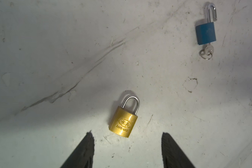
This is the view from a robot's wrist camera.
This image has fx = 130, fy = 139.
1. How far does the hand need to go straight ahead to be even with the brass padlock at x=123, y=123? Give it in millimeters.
36 millimeters
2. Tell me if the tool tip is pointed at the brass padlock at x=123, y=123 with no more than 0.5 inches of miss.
no
